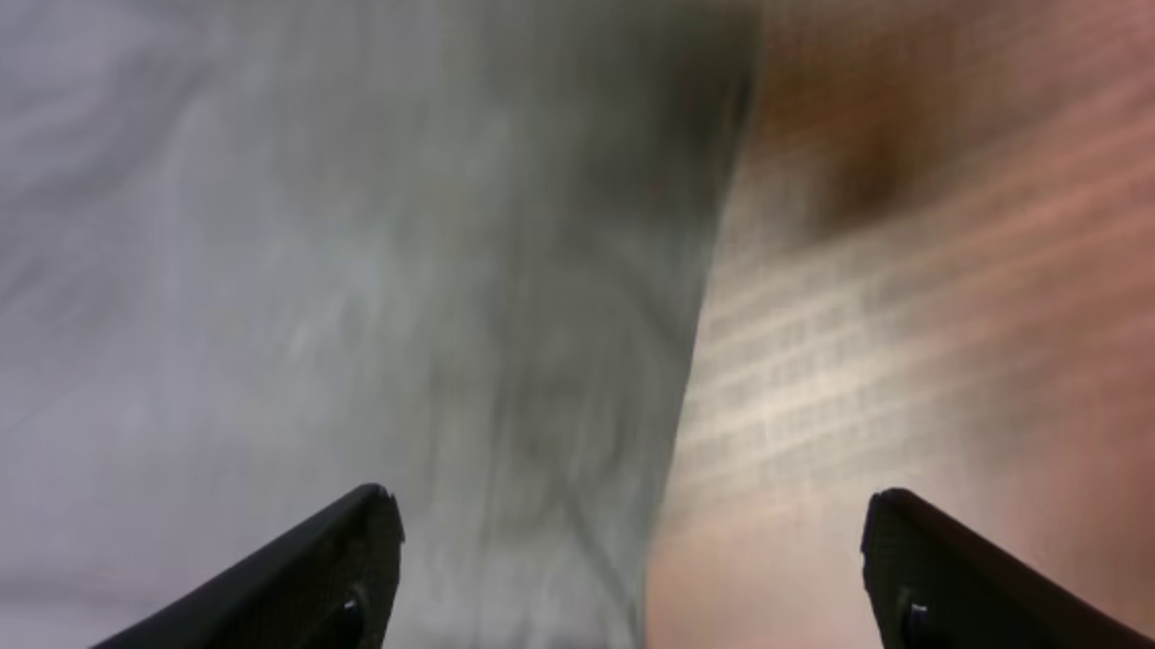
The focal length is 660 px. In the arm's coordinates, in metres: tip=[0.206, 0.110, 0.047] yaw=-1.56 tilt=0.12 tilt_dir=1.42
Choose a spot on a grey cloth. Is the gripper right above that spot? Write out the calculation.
Grey cloth: at (363, 132)
Going straight down, the gripper lands at: (662, 334)
Gap right in the picture ≈ -0.065 m
Gap up in the picture ≈ 0.043 m
Picture right, in the arm's axes = (cos(yaw), sin(yaw)) = (cos(-1.56), sin(-1.56)) = (0.011, -1.000)
Picture up, in the arm's axes = (-sin(yaw), cos(yaw)) = (1.000, 0.011)
Move = gap right × picture right + gap up × picture up = -0.065 × (0.011, -1.000) + 0.043 × (1.000, 0.011) = (0.042, 0.065) m
Goal = tip + move = (0.206, 0.110) + (0.042, 0.065) = (0.248, 0.175) m
Length of the move = √(0.042² + 0.065²) = 0.077 m
Lined up (within 0.02 m)? 0.077 ≥ 0.02, so no
